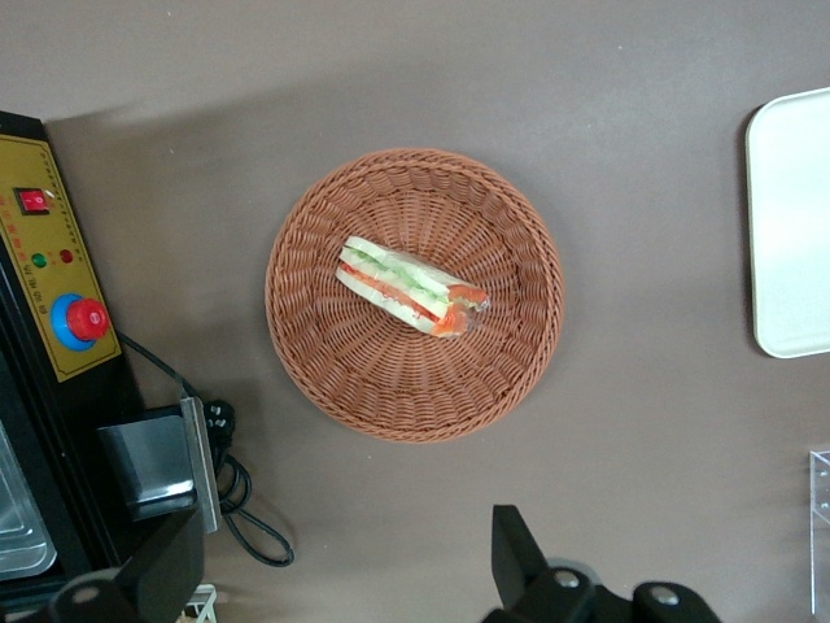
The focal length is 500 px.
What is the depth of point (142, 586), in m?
0.107
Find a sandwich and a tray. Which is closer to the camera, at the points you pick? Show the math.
Sandwich: at (409, 287), depth ≈ 44.4 cm
Tray: at (785, 221), depth ≈ 51.1 cm
Compare the depths: 44.4 < 51.1
Closer: sandwich
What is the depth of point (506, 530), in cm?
13.1
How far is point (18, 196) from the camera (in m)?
0.452
